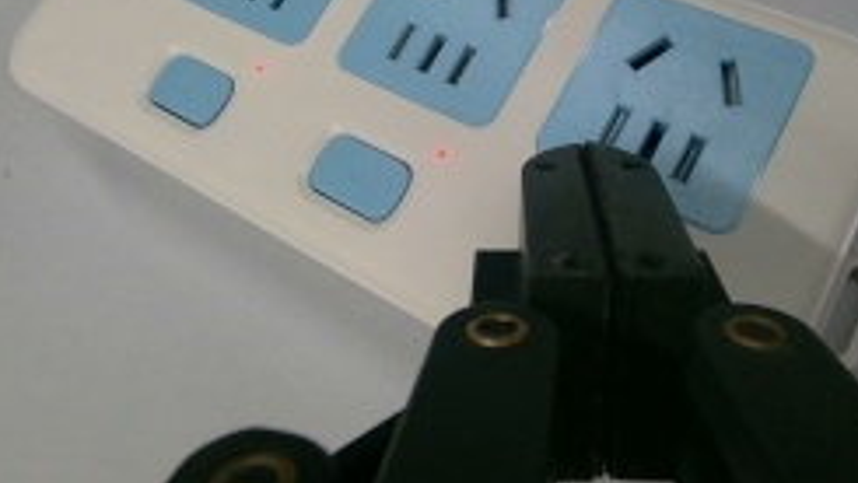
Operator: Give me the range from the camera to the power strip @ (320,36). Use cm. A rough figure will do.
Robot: 14 cm
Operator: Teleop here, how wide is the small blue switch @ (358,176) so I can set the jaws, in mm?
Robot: 11 mm
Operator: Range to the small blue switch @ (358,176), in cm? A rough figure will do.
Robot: 13 cm
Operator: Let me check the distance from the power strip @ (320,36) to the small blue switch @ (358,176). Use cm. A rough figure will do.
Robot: 3 cm
